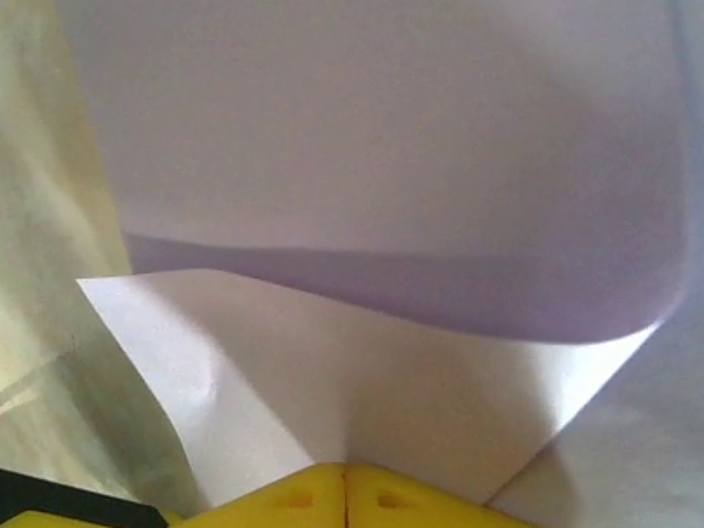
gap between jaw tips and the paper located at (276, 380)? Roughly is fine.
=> 2 centimeters
